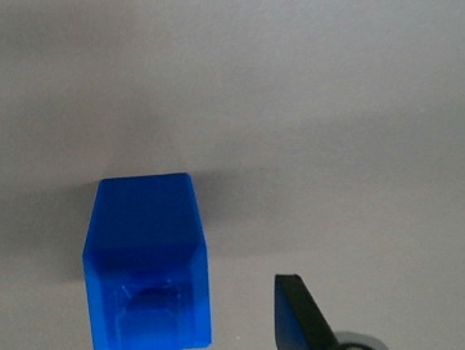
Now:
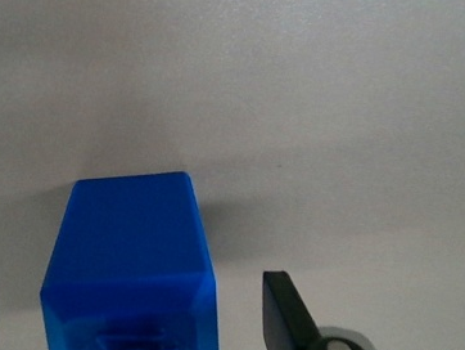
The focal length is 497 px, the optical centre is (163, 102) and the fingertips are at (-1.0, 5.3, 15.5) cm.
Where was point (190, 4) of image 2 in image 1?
[194, 14]
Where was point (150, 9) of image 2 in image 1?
[156, 20]
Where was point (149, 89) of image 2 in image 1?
[157, 94]
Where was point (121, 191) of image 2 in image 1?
[137, 185]
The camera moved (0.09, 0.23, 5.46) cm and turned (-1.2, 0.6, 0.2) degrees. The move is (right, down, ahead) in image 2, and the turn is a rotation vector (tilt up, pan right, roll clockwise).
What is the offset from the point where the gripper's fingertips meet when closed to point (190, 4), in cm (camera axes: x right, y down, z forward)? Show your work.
Match in image 1: (194, 14)
Lens distortion: small
With the camera's turn undone = (194, 14) rotated by (1.2, -0.6, -0.2) degrees = (189, 3)
Shift in x = 189 - 190 = -1 px, too small to triangulate
Estimated depth ≈ 18.0 cm
Right of the camera = (x - centre x) * depth / focal length = (190 - 163) * 18.0 / 497 = 1.0 cm
Down from the camera = (y - centre y) * depth / focal length = (4 - 102) * 18.0 / 497 = -3.5 cm
From the fingertips = (right, down, depth) - fingertips = (1.0, -3.5, 18.0) - (-1.0, 5.3, 15.5) = (2.0, -8.8, 2.5) cm
Between the fingers? no
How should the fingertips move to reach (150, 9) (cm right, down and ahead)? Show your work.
Match in image 1: (156, 20)
Lens distortion: small
With the camera's turn undone = (156, 20) rotated by (1.2, -0.6, -0.2) degrees = (150, 9)
Shift in x = 150 - 150 = 0 px, too small to triangulate
Estimated depth ≈ 18.0 cm
Right of the camera = (x - centre x) * depth / focal length = (150 - 163) * 18.0 / 497 = -0.5 cm
Down from the camera = (y - centre y) * depth / focal length = (9 - 102) * 18.0 / 497 = -3.4 cm
From the fingertips = (right, down, depth) - fingertips = (-0.5, -3.4, 18.0) - (-1.0, 5.3, 15.5) = (0.5, -8.7, 2.5) cm
Between the fingers? no
